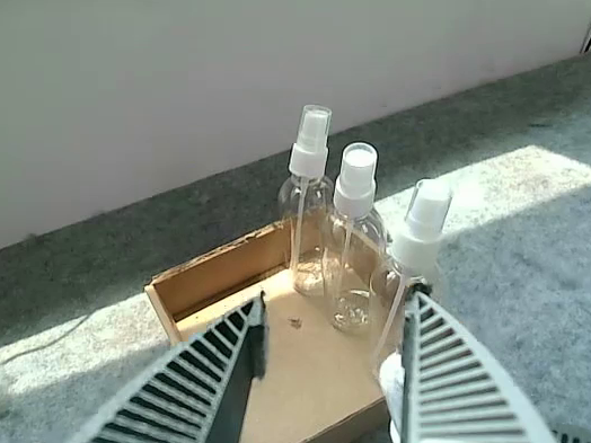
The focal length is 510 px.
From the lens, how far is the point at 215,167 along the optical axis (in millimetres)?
503

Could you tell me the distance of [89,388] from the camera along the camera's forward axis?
338mm

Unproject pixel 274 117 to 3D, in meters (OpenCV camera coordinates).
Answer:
(-0.020, -0.101, 0.498)

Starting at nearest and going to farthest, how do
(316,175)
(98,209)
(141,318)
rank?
(316,175)
(141,318)
(98,209)

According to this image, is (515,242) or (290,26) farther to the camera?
(290,26)

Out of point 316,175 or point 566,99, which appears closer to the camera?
point 316,175

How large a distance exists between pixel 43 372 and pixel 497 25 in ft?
1.765

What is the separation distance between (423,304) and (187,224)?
0.355 metres

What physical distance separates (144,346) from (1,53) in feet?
0.772

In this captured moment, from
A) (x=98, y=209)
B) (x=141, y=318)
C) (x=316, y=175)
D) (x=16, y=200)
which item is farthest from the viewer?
(x=98, y=209)

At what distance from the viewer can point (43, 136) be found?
412 mm

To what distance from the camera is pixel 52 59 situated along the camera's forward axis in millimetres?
382

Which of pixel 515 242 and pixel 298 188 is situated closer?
pixel 298 188

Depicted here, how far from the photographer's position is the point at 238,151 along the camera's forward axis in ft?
1.650

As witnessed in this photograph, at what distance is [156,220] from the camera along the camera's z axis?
462mm

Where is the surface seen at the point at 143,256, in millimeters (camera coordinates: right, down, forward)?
(-129, 30, 428)

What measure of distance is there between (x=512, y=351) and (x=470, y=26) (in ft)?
1.153

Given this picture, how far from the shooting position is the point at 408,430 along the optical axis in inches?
3.41

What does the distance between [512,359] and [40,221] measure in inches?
15.71

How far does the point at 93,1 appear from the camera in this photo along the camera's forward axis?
37.1cm

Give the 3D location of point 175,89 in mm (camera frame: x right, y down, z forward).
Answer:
(-103, -113, 438)

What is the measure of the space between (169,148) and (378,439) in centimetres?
30.7

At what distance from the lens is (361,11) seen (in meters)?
0.471
